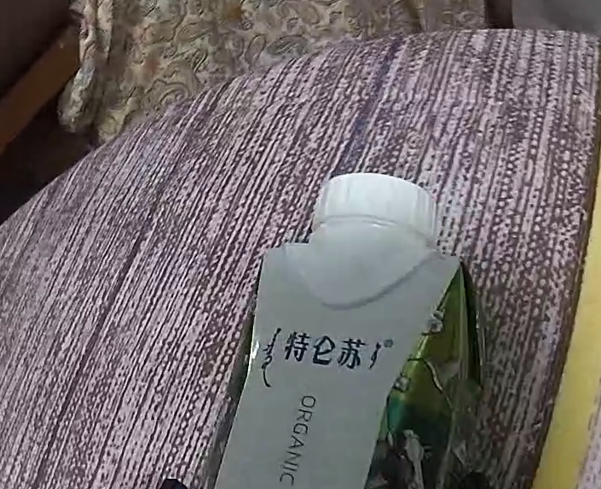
Please tell me the depth of pixel (570, 139) as seen from the camera. Give it in cm. Leave out the unit.
15.4
Please tell me the depth of pixel (60, 204) as seen from the camera. Give it in cm. Leave out the unit.
24.6
Please tell me the depth of pixel (89, 257) as seen from the camera. Give it in cm. Leave out the unit.
21.4
Please tell me the depth of pixel (25, 241) as seen from the camera. Give it in cm. Leave out the unit.
24.6
Please tell me the depth of pixel (505, 24) as seen from the camera. Give it in cm. Leave out the unit.
69.1
Please tell me the depth of pixel (526, 99) as seen from the camera. Give it in cm. Leave out the unit.
17.0
If you stretched a string from pixel (25, 241) straight to pixel (89, 257), how long would it be (cm)? Leave out the unit.
6.1
what depth is pixel (427, 83) at
Give it in cm. Leave out the unit.
19.0
